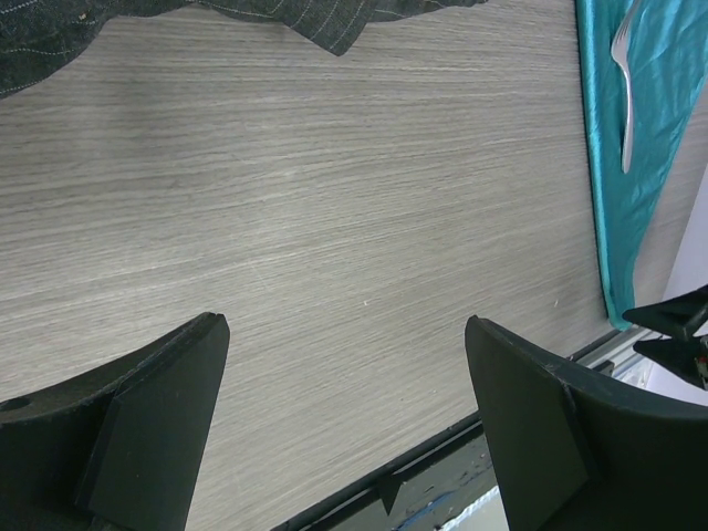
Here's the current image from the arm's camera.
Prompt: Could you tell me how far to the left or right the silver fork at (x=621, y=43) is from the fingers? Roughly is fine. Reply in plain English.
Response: Centering the tool tip on the silver fork at (x=621, y=43) calls for a sideways translation of 25 cm right.

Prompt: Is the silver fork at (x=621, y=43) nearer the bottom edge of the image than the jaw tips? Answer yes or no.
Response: No.

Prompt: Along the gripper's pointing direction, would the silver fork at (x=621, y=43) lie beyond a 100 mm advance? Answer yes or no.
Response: Yes

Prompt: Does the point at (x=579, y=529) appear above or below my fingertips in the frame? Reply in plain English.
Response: The point at (x=579, y=529) appears below the fingertips in the frame.

